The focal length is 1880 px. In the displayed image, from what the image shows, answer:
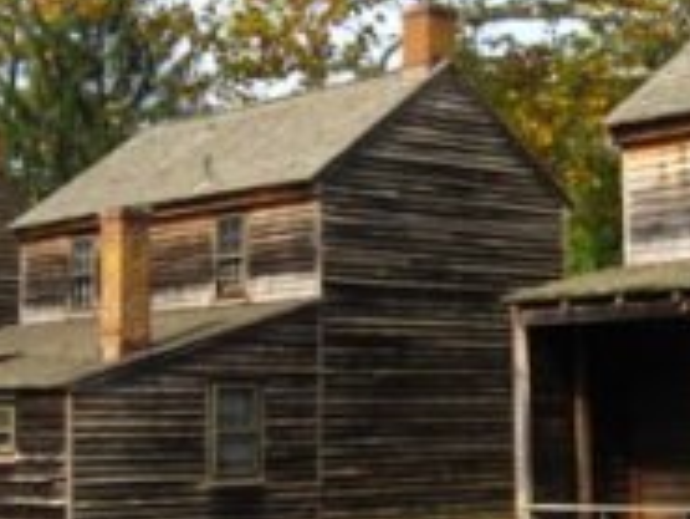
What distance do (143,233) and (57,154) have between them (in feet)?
106

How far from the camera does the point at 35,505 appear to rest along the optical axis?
30696 millimetres

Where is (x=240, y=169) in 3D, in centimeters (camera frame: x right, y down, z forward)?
(-194, -167, 3519)

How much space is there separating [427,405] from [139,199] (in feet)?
24.0

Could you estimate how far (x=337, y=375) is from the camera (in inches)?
1279

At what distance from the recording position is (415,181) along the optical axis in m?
33.9

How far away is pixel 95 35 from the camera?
63702 mm

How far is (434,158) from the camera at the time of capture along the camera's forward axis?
34204 mm

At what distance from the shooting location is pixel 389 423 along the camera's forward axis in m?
33.3

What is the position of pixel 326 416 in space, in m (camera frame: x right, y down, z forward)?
(-0.31, 2.67, 32.29)

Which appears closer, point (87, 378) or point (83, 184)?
point (87, 378)

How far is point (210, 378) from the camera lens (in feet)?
102

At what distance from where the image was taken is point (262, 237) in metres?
33.8

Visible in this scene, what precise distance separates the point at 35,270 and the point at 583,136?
12427 mm

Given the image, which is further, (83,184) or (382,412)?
(83,184)

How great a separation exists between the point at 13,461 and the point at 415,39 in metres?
10.7

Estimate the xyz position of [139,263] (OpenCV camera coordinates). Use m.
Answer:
(-3.39, 0.06, 31.39)

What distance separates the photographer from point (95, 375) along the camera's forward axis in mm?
29680

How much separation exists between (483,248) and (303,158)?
387 cm

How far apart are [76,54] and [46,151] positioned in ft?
11.2

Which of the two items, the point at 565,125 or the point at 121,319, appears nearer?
the point at 121,319
